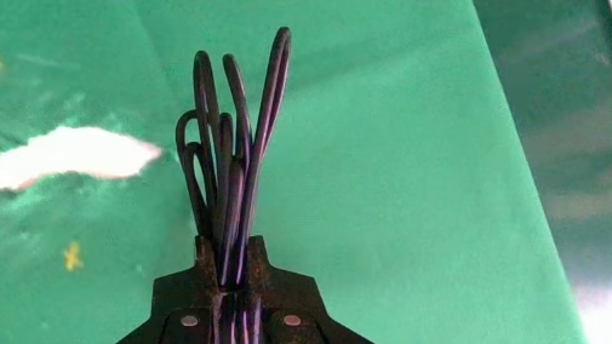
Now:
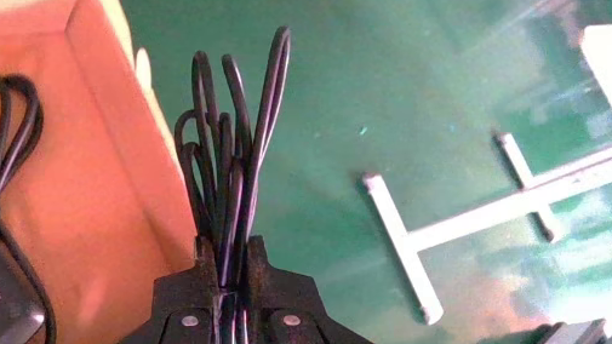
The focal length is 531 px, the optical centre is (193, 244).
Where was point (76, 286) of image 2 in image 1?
out of view
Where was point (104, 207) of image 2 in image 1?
out of view
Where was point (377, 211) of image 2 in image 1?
out of view
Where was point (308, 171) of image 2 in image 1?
out of view
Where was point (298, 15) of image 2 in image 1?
out of view
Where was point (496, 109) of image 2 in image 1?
out of view
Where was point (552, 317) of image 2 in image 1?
out of view
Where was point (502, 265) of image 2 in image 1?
out of view
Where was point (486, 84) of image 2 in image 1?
out of view
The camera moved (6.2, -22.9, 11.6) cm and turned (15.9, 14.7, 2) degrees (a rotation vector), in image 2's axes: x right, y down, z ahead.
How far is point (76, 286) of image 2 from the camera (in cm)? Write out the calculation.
Match in image 1: out of view, so can't triangulate
Estimated depth: about 35.5 cm
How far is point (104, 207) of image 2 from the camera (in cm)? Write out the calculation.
Match in image 1: out of view, so can't triangulate
Estimated depth: about 38.4 cm
